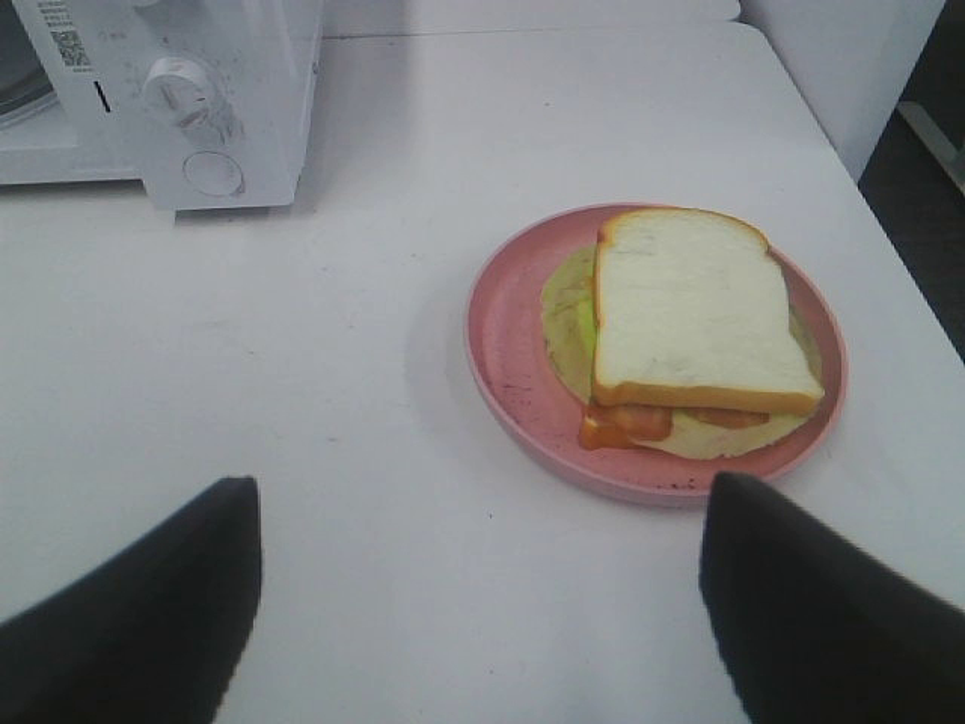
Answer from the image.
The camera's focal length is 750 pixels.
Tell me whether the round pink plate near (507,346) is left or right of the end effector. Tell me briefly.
Hmm, right.

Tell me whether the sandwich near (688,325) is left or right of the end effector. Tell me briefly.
Hmm, right.

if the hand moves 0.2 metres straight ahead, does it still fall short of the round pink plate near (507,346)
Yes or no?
Yes.

